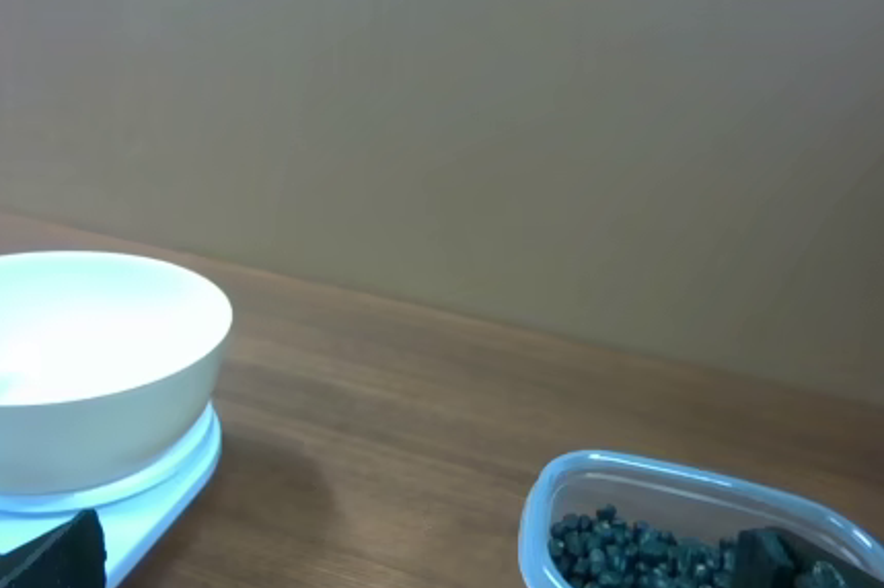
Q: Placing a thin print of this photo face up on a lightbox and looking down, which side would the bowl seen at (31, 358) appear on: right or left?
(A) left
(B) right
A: (A) left
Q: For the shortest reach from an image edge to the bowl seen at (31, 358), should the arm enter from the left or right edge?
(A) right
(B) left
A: (B) left
